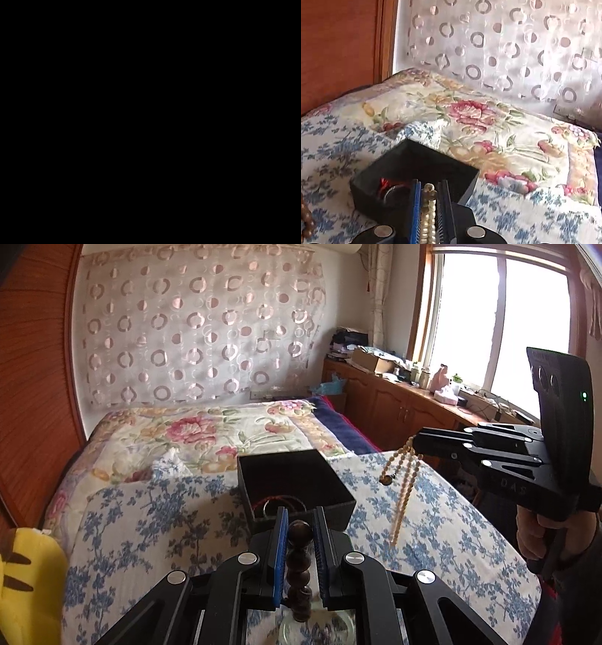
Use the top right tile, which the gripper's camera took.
How far is the spot at column 543, row 129 beyond the spot at column 345, row 107 as seen from the camera? A rough figure will do. Answer: 0.3 metres behind.
Say the depth of the spot at column 470, row 58. A rough figure will do. Answer: Its depth is about 2.1 metres.
How much farther than the spot at column 567, row 13 is the spot at column 457, row 22 from the camera? A rough figure will do. Answer: Around 0.4 metres, I think.
Guess how far the spot at column 414, row 10 is from the lens. A rough figure will do. Answer: Around 2.1 metres.
Tell me how far it is between the spot at column 414, row 10 and the spot at column 470, row 58. A rough figure will do. Answer: I'd say 0.8 metres.
Checking: how far is the spot at column 536, row 64 from my camera right now? A rough figure will do. Answer: Around 1.9 metres.
Kindly provide the distance between the spot at column 457, row 22 and the spot at column 543, row 129. A rough figure will do. Answer: About 1.4 metres, straight-line.
